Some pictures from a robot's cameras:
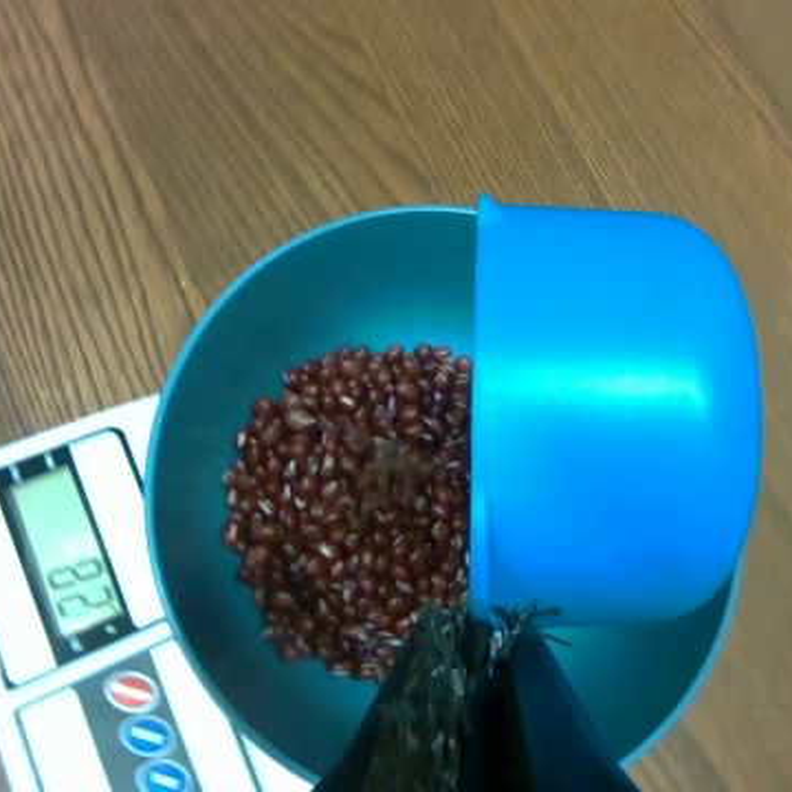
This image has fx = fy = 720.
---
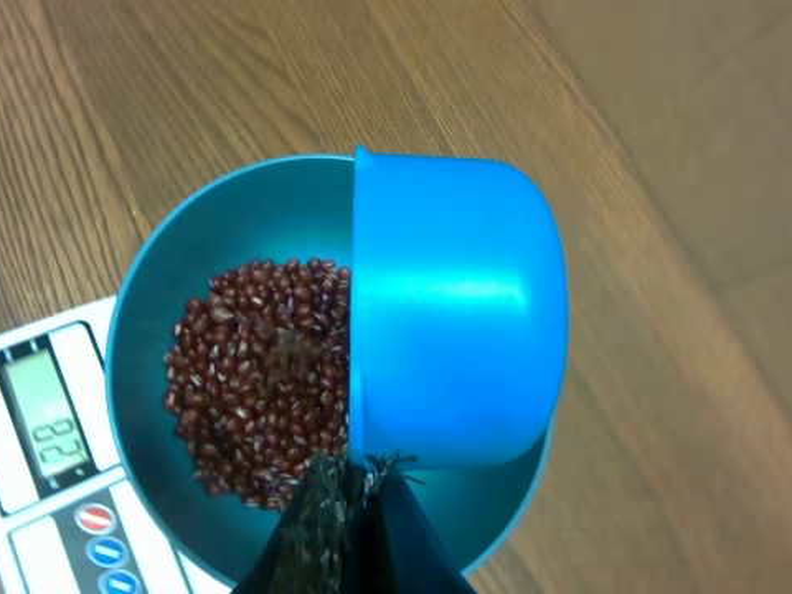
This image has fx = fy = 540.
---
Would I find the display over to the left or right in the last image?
left

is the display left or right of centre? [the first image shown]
left

